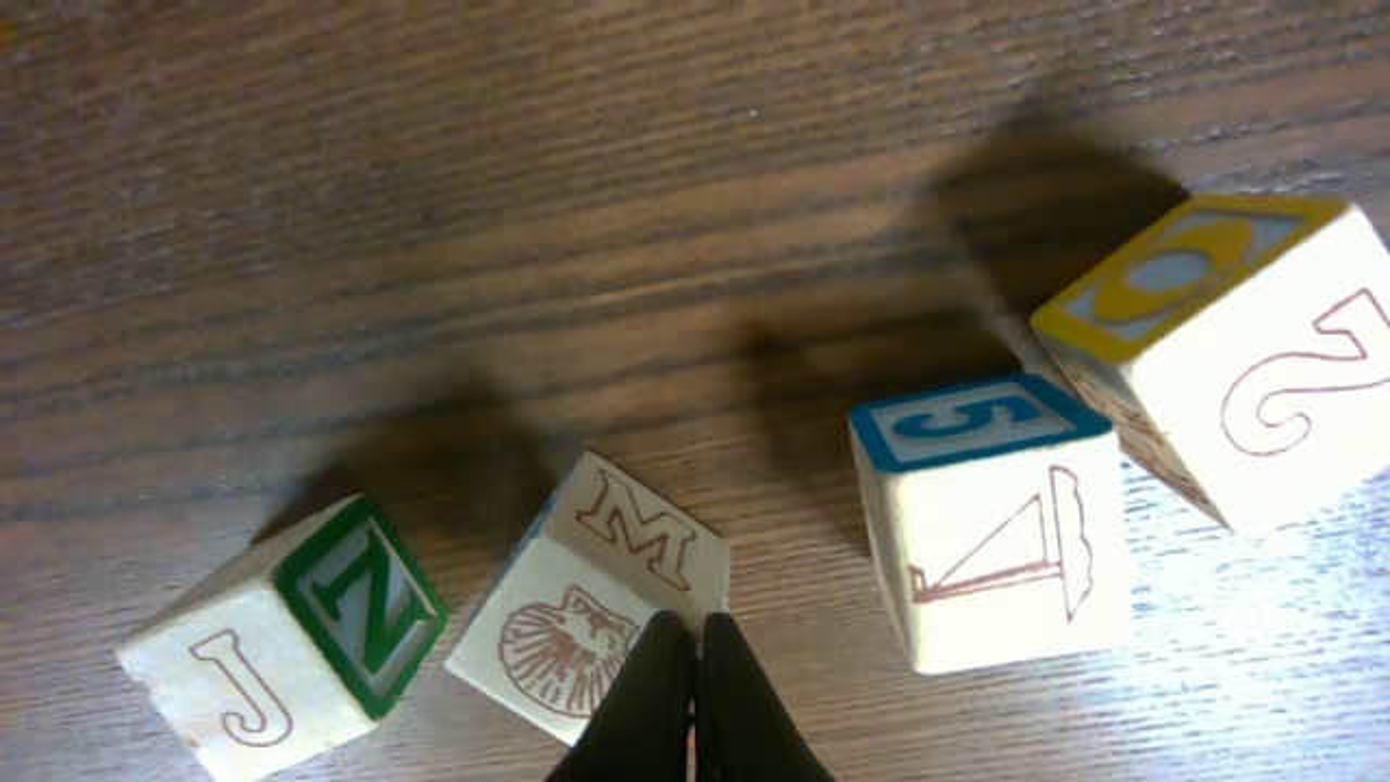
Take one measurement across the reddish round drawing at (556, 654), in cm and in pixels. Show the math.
True size ≈ 1.6 cm
Opposite edges: (530, 696), (594, 598)
Size in pixels = √((594 − 530)² + (696 − 598)²) = 117 px
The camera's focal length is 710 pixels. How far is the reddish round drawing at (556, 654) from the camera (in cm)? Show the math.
Depth = focal length × true size ÷ size in pixels = 710 × 1.6 ÷ 117 = 9.7 cm
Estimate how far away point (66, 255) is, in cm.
11.9
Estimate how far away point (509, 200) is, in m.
0.112
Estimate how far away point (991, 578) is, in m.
0.091
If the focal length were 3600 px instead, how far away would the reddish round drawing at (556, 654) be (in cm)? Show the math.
Depth = focal length × true size ÷ size in pixels = 3600 × 1.6 ÷ 117 = 49.2 cm
